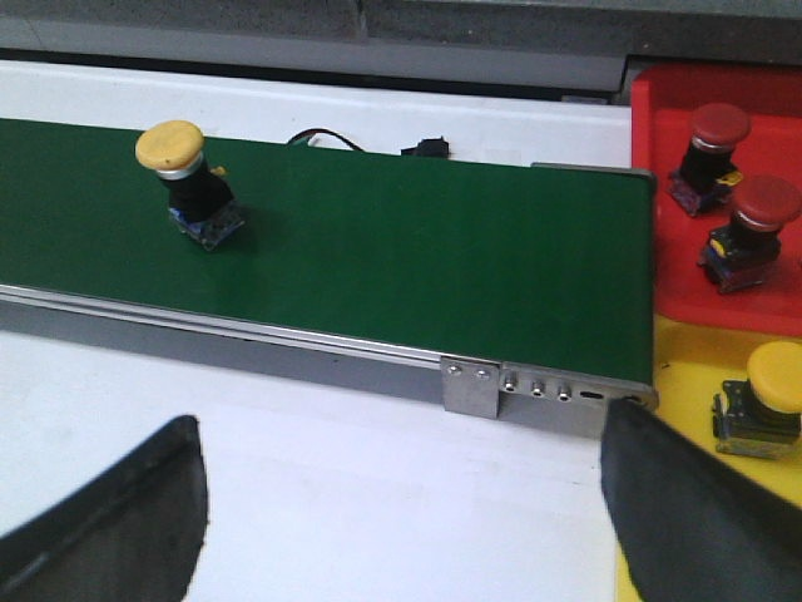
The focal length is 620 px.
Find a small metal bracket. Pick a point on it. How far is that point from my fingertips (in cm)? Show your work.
Where the fingertips would meet: pixel (412, 456), depth: about 11.7 cm
Small metal bracket: pixel (469, 379), depth: about 34.7 cm
Forward = object depth - fingertip depth = 34.7 - 11.7 = 23.0 cm
Right of the fingertips: about 3.8 cm
Down from the fingertips: about 2.0 cm
Distance = sqrt(forward^2 + right^2 + down^2) = sqrt(23.0^2 + 3.8^2 + 2.0^2) = 23.4 cm
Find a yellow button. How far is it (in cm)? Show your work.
Position in the image: (168, 147)
Edge pixels: (135, 145), (202, 145)
Apparent size = 202 - 135 = 67 px
Actual size: about 3.6 cm
Distance from the camera = focal length * actual size / apparent size = 620 * 3.6 / 67 = 33.3 cm
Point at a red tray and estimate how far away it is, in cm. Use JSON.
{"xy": [667, 93], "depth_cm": 51.8}
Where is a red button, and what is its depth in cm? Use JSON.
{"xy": [719, 124], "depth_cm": 40.5}
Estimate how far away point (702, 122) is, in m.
0.41
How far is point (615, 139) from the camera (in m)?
0.52
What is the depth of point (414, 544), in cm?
34.8
